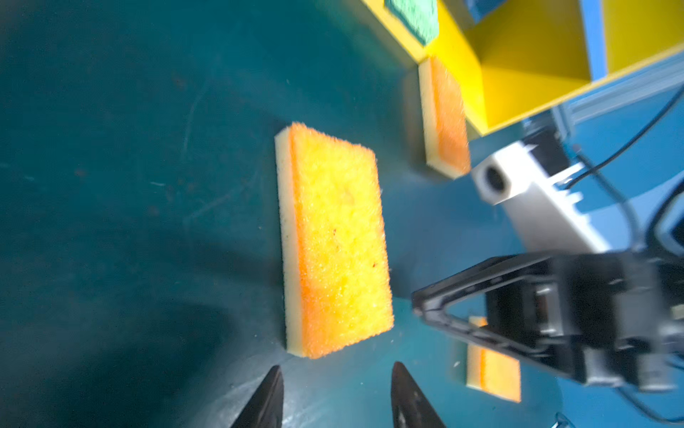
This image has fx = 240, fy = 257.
The orange sponge located at column 492, row 367: nearer than 5.4 inches to the end effector's fingertips? (Y/N) Answer: N
